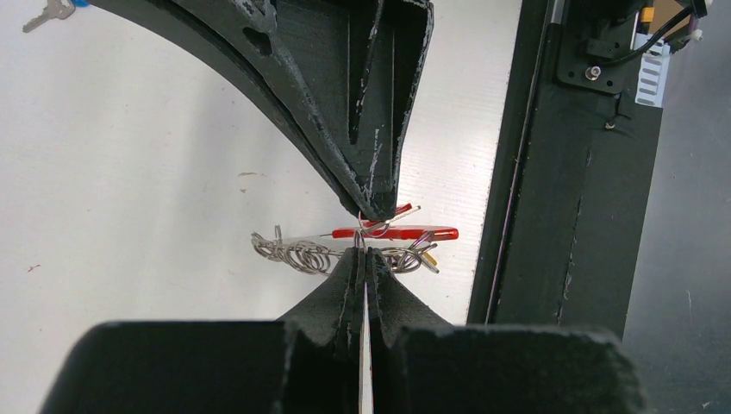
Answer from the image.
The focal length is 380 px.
<question>Need depth of the point at (45,60) from the camera.</question>
<answer>approx. 14.1 inches</answer>
<question>At what distance from the camera does the point at (604,53) appear?</question>
<answer>approx. 14.4 inches</answer>
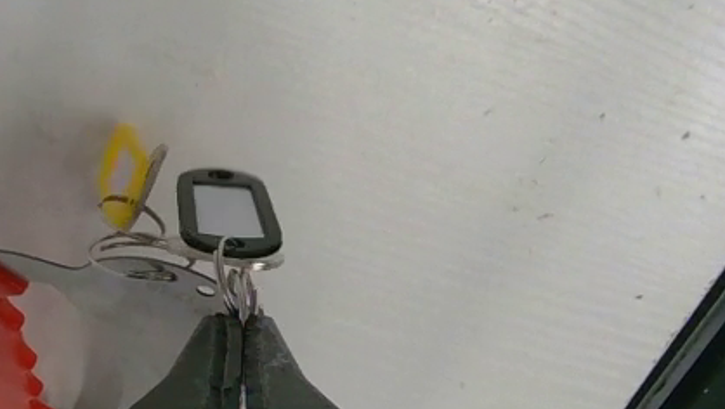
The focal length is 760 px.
<question>Need depth of the point at (571,352) from the camera.</question>
<answer>approx. 11.0 inches</answer>
<question>At what distance from the camera does the point at (417,168) appear?</question>
<answer>approx. 9.5 inches</answer>
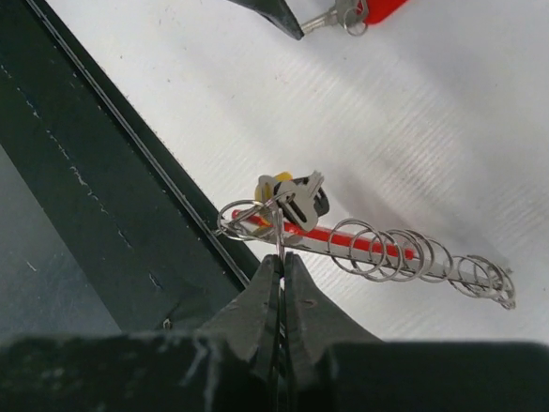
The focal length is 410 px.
<question>Need depth of the point at (544,335) from the camera.</question>
<answer>approx. 9.0 inches</answer>
<question>At what distance from the camera does the point at (54,57) appear?</question>
<answer>approx. 15.7 inches</answer>
